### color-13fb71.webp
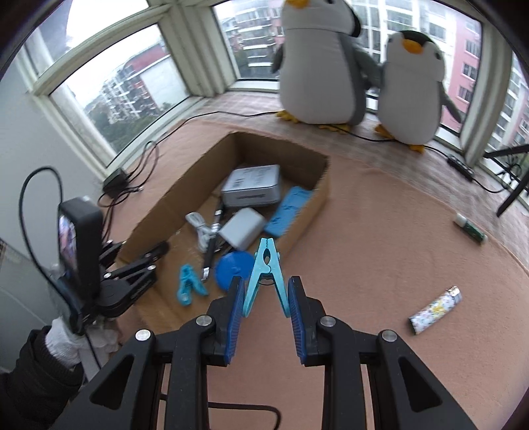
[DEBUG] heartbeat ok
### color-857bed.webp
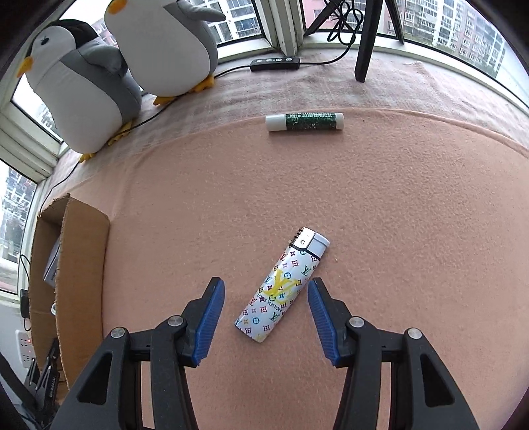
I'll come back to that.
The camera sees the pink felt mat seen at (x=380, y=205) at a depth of 5.4 in.
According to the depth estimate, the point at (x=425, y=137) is 5.7 in from the camera.
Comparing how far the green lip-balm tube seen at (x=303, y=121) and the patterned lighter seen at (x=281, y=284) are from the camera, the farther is the green lip-balm tube.
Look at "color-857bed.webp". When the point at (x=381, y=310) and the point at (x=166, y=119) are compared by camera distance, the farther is the point at (x=166, y=119).
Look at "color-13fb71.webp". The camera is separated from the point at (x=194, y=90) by 20.5 in.
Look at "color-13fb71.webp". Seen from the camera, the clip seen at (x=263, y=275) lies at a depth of 4.8 in.
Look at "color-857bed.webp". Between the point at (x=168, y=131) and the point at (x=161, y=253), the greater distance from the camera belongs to the point at (x=168, y=131).
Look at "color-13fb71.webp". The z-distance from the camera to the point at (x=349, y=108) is 11.4 in.
